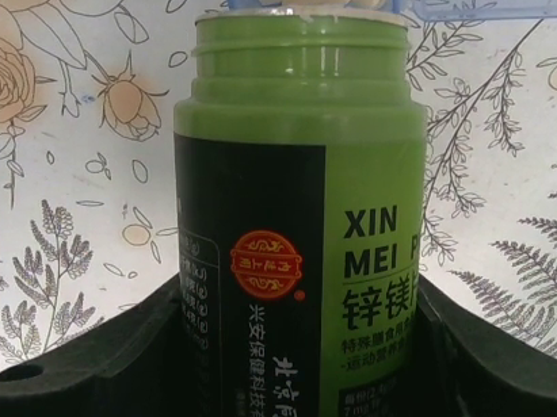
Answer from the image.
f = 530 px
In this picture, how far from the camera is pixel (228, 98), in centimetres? 8.7 cm
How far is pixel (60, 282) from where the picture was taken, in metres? 0.197 m
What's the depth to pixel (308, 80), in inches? 3.3 in
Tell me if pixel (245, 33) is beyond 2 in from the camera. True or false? true
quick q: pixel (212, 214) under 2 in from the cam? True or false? false
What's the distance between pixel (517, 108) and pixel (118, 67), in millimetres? 116 mm
